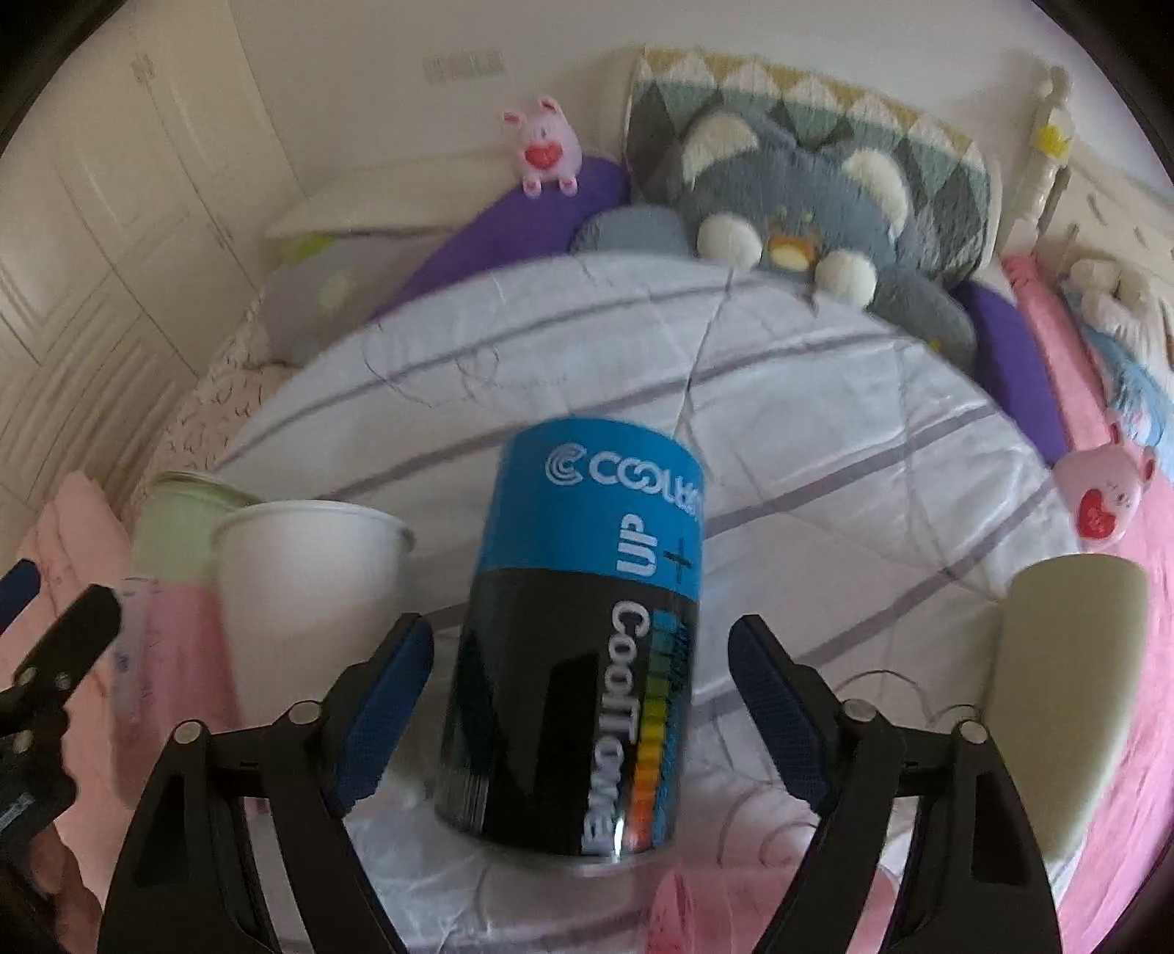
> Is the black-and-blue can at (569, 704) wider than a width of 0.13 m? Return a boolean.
false
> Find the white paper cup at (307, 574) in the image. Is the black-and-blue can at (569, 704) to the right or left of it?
right
